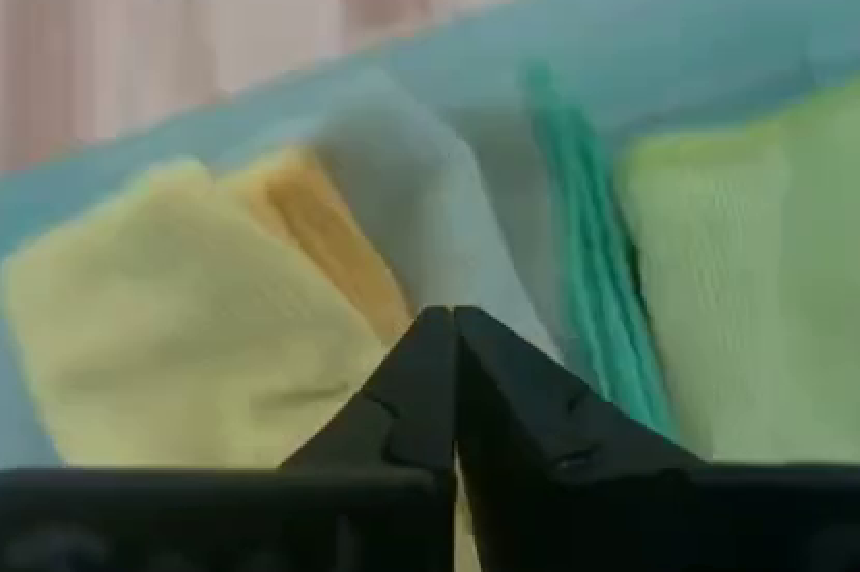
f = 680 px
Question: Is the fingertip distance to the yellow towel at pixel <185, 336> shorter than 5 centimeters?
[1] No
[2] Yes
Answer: 1

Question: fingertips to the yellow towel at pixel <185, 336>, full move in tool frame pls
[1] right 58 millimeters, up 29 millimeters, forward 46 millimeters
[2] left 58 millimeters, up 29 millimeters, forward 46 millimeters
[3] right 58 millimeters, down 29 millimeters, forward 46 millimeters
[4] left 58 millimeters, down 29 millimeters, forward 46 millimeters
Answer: 4

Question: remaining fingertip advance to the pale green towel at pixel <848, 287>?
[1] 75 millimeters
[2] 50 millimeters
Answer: 2

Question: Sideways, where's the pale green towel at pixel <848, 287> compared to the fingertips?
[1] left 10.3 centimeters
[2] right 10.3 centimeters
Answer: 2

